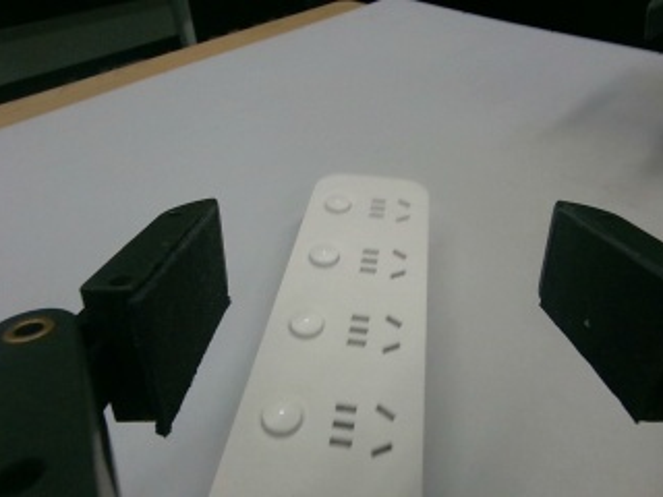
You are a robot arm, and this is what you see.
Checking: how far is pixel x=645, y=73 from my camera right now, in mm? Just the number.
475
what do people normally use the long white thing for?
It's for plugging several electrical devices into one supply.
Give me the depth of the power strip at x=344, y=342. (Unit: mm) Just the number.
190
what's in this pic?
A white power strip with a row of round buttons and outlets lies on a pale surface between two dark gripper fingers.
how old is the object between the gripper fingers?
Can't tell from a photo.
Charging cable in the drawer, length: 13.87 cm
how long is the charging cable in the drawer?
The charging cable is 13.87 cm long.
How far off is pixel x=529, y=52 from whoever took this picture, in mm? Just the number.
532
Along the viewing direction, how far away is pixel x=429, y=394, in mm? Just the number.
202
